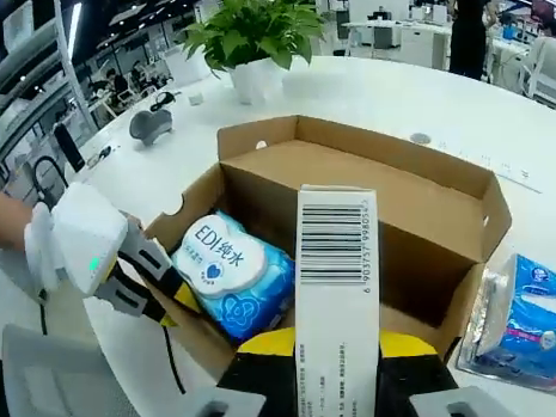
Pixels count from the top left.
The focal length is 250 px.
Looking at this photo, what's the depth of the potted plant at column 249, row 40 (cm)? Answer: 50.1
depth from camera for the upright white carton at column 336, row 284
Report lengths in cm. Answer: 8.3
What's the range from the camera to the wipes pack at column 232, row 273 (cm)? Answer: 21.5
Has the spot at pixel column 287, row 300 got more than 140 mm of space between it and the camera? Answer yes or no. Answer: yes
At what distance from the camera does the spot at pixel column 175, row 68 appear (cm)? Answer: 113.8
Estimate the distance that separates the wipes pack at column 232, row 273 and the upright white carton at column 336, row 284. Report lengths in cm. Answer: 14.9
